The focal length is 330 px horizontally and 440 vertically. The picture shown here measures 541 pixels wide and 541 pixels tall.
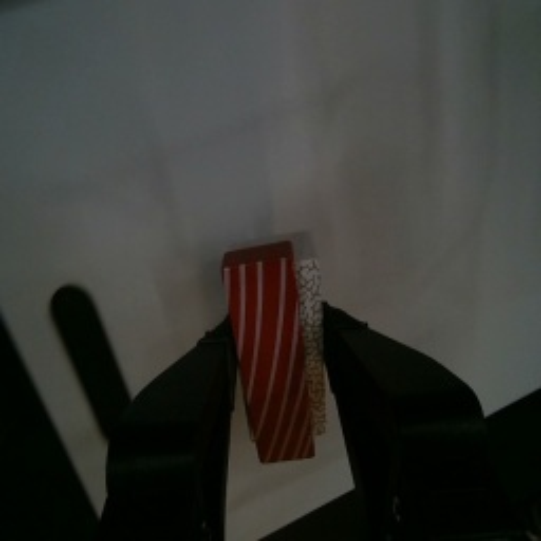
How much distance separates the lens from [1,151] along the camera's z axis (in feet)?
0.411

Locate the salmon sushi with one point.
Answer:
(271, 364)
